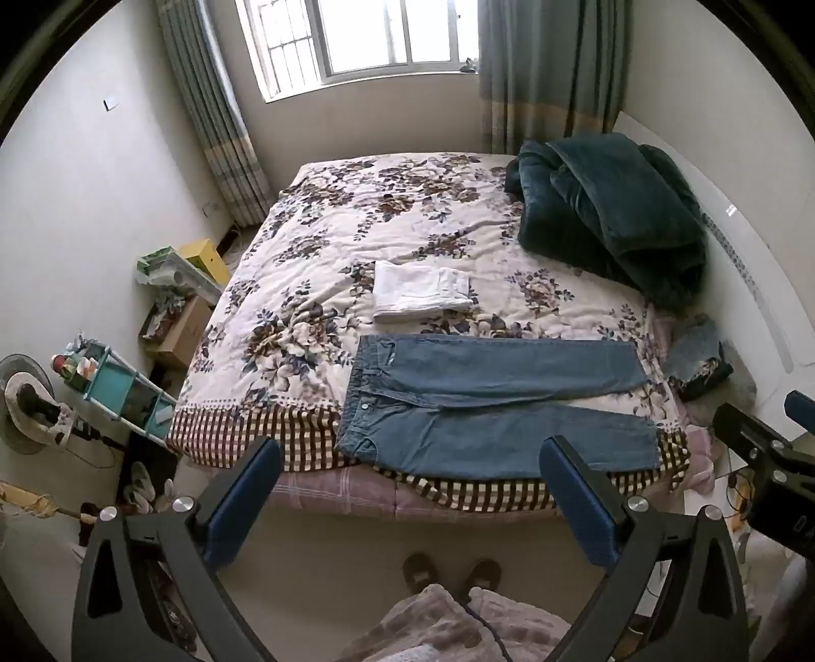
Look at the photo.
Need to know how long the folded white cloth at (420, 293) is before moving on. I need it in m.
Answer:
My estimate is 0.295 m.
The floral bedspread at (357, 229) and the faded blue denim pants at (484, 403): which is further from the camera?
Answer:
That's the floral bedspread.
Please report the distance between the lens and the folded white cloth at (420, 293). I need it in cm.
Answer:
It's roughly 93.1 cm from the lens.
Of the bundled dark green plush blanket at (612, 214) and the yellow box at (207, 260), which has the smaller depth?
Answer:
I'd say the bundled dark green plush blanket.
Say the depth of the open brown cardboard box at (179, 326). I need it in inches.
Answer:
Maybe 55.4 in.
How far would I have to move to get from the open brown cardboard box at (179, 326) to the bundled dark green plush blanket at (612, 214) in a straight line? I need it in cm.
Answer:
approx 207.3 cm
